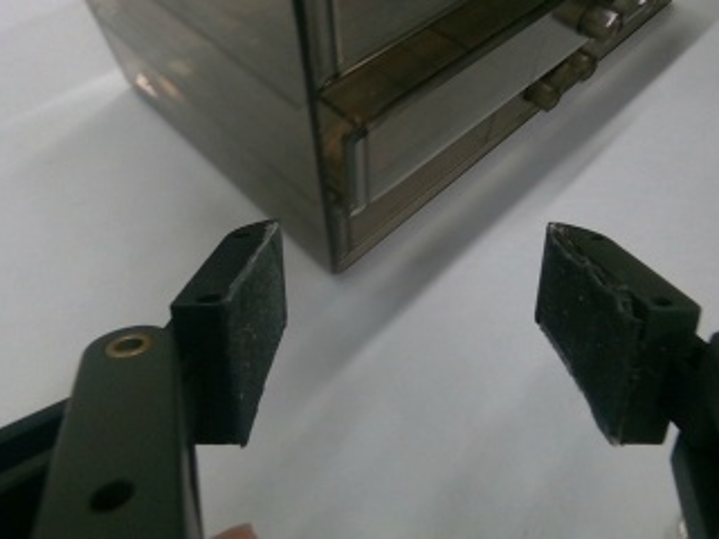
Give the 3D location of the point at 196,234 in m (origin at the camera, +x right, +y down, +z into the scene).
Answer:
(-0.057, -0.012, 0.175)

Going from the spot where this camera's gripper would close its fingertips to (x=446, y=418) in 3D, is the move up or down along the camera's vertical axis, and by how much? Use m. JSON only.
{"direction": "down", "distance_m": 0.048}

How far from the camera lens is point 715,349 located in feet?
0.217

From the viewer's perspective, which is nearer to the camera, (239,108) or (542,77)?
(239,108)

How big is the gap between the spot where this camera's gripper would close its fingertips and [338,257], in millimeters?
50

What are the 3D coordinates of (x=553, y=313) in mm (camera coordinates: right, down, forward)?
(40, 9, 98)

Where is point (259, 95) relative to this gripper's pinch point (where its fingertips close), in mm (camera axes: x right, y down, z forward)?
(-33, -37, 10)

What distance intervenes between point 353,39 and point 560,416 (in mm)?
116

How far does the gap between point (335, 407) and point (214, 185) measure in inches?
3.82

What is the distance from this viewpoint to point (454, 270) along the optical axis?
166 millimetres

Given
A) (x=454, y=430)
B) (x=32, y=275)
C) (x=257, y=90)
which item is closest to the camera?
(x=257, y=90)

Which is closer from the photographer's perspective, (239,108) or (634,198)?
(239,108)

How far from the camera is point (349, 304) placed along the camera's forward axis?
0.160 m

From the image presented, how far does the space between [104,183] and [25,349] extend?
0.220 feet

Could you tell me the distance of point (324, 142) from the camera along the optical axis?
11.3cm

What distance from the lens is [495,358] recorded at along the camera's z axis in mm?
150

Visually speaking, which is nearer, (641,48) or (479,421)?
(479,421)

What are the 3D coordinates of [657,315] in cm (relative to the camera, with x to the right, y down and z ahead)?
(4.4, 0.7, 6.9)

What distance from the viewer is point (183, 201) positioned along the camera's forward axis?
18.3cm

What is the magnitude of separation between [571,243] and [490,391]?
6.7cm

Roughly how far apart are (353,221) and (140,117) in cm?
11.7

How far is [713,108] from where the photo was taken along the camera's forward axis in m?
0.203

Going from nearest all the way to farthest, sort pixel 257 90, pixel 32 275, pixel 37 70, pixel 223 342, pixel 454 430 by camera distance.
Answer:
pixel 223 342, pixel 257 90, pixel 454 430, pixel 32 275, pixel 37 70

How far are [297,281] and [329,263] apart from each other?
14 millimetres

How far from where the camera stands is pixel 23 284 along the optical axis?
6.56 inches

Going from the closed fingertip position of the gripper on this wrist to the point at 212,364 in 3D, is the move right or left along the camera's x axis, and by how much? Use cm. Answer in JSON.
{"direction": "left", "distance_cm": 3.3}

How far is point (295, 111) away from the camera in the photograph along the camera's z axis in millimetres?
108
